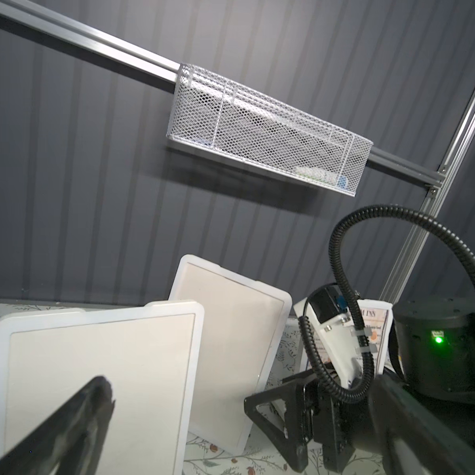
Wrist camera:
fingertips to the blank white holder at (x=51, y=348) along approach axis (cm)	7.9
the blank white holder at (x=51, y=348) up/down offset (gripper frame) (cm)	7.1 down
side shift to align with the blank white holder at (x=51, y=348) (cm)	13.8 to the left
